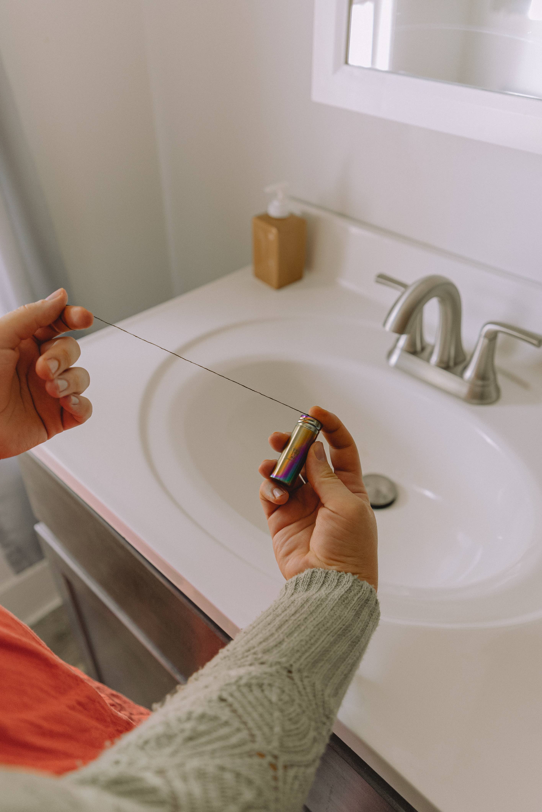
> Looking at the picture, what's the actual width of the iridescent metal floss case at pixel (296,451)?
0.020 m.
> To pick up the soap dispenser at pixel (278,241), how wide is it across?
0.080 m.
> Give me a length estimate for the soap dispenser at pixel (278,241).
0.155 m.
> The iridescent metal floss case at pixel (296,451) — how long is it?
0.069 m.
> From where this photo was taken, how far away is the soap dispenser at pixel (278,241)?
0.991 m.
